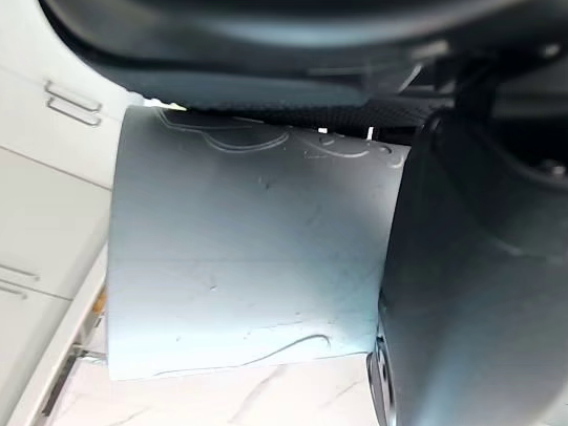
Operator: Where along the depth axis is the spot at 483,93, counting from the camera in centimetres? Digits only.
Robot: 4.3
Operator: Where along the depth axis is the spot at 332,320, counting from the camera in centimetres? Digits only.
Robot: 7.1
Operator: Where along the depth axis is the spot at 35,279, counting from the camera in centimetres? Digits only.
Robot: 100.3
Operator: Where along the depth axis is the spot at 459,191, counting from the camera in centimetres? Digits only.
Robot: 4.5
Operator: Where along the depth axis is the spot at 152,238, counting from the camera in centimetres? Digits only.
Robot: 6.4
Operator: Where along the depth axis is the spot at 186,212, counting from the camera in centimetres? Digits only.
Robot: 6.6
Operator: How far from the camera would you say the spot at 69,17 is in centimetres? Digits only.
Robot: 5.0
